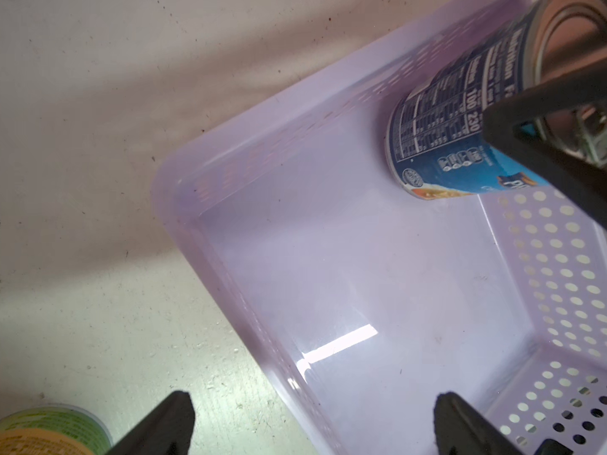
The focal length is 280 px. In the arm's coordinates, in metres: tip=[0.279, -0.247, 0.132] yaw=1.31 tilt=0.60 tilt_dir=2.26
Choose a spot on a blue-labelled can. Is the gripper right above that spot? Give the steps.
Blue-labelled can: pixel (442, 160)
Spot straight below the gripper: (280, 363)
Error right in the image ≈ 0.106 m
Error up in the image ≈ 0.103 m
Image right, in the arm's axes = (cos(yaw), sin(yaw)) = (cos(1.31), sin(1.31)) = (0.258, 0.966)
Image up, in the arm's axes = (-sin(yaw), cos(yaw)) = (-0.966, 0.258)
Move = error right × image right + error up × image up = 0.106 × (0.258, 0.966) + 0.103 × (-0.966, 0.258) = (-0.072, 0.129) m
New position = tip + move = (0.279, -0.247) + (-0.072, 0.129) = (0.207, -0.118) m
Length of the move = √((-0.072)² + 0.129²) = 0.148 m
Lined up (within 0.02 m)? 0.148 ≥ 0.02, so no
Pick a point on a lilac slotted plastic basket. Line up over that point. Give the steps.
Lilac slotted plastic basket: pixel (388, 299)
Spot straight below the gripper: (280, 363)
Error right in the image ≈ 0.115 m
Error up in the image ≈ 0.011 m
Image right, in the arm's axes = (cos(yaw), sin(yaw)) = (cos(1.31), sin(1.31)) = (0.258, 0.966)
Image up, in the arm's axes = (-sin(yaw), cos(yaw)) = (-0.966, 0.258)
Move = error right × image right + error up × image up = 0.115 × (0.258, 0.966) + 0.011 × (-0.966, 0.258) = (0.019, 0.114) m
New position = tip + move = (0.279, -0.247) + (0.019, 0.114) = (0.298, -0.133) m
Length of the move = √(0.019² + 0.114²) = 0.116 m
Already lined up (within 0.02 m)? 0.116 ≥ 0.02, so no
